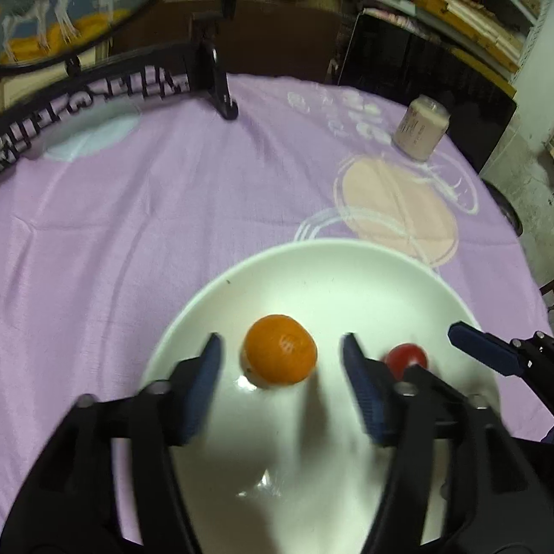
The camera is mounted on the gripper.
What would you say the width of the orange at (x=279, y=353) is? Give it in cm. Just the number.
3.9
